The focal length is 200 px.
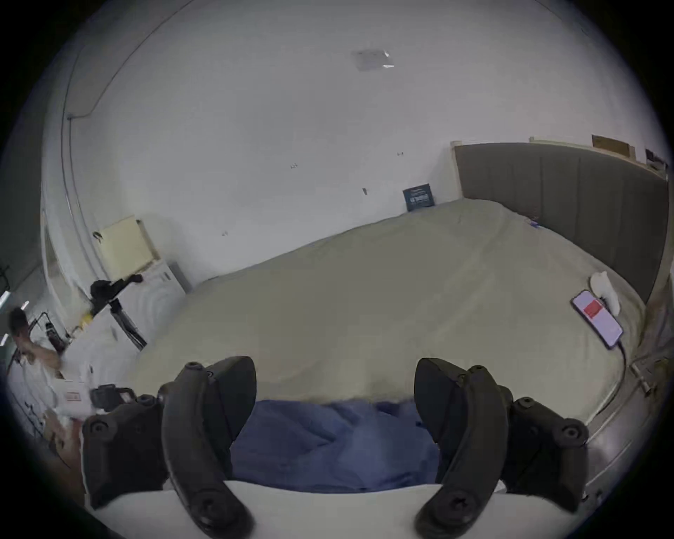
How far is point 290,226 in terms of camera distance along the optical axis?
3.981 ft

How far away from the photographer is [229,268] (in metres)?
1.371

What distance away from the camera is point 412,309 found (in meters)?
0.446

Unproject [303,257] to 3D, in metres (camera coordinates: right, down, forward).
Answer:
(-0.174, -0.063, 1.016)

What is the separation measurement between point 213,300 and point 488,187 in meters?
1.494

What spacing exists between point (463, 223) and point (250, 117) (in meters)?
1.261

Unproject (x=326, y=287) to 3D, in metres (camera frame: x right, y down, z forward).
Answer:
(-0.036, 0.060, 0.671)

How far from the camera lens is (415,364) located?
32.6cm

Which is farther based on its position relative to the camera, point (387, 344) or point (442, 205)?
point (442, 205)

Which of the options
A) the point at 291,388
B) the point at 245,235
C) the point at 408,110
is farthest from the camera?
the point at 245,235

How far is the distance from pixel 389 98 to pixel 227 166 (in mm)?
1058

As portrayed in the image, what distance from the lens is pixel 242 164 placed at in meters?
1.024

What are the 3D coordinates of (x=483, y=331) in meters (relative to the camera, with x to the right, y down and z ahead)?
(0.291, 0.122, 0.315)

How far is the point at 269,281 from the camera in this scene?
90.1cm

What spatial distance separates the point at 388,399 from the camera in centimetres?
28.8

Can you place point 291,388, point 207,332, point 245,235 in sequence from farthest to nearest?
point 245,235 → point 207,332 → point 291,388

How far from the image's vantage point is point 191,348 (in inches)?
23.32

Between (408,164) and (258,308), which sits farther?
(408,164)

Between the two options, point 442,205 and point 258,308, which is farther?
point 442,205

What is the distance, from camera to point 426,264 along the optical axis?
56.9cm

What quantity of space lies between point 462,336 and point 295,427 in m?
0.354

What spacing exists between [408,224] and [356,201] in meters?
0.381

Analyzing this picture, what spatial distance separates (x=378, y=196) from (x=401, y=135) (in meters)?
0.400
